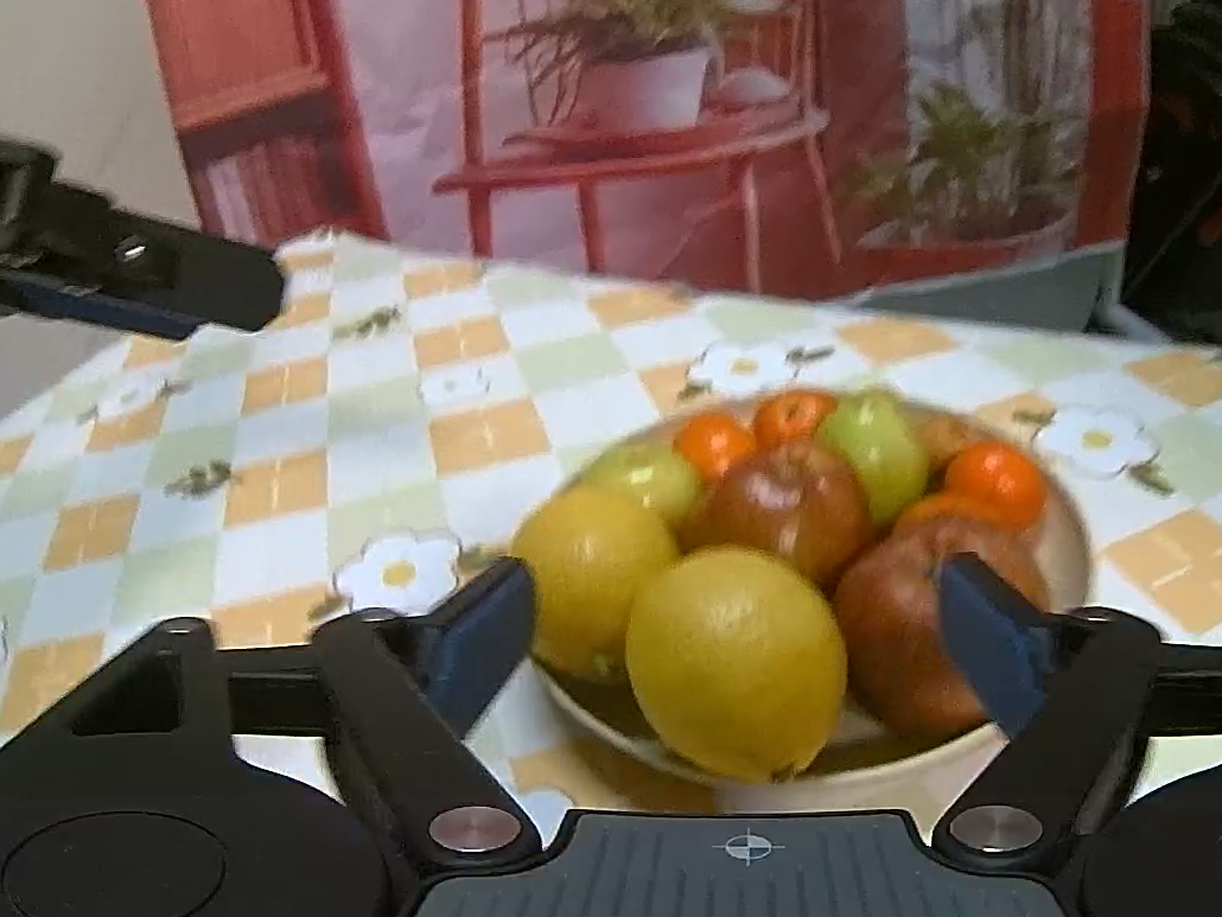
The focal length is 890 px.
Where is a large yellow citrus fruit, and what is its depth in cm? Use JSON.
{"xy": [734, 649], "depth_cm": 20.1}
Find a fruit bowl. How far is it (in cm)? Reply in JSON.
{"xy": [867, 766], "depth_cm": 22.7}
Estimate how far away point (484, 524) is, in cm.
35.3
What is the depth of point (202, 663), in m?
0.07
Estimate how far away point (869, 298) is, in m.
1.16
